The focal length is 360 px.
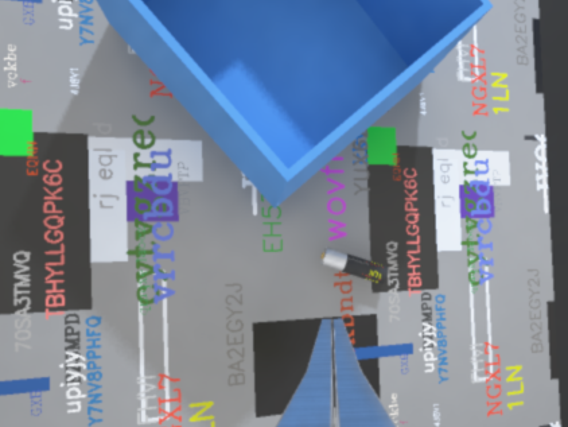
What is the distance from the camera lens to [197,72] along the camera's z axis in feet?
0.626

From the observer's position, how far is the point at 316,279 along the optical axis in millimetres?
270

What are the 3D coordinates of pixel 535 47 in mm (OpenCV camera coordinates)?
(225, -147, 318)

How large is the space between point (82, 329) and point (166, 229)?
0.083 meters

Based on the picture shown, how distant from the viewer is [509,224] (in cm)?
29.2

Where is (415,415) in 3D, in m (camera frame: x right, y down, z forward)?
(0.103, 0.160, 0.261)

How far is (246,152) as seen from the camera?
0.712 ft

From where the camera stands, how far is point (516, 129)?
0.305 m

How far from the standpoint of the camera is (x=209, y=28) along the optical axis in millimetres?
286

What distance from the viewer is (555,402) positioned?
273 millimetres

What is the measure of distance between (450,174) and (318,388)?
239 mm

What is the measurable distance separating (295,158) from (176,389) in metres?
0.184

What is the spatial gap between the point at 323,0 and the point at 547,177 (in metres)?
0.239

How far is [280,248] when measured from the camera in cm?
27.1
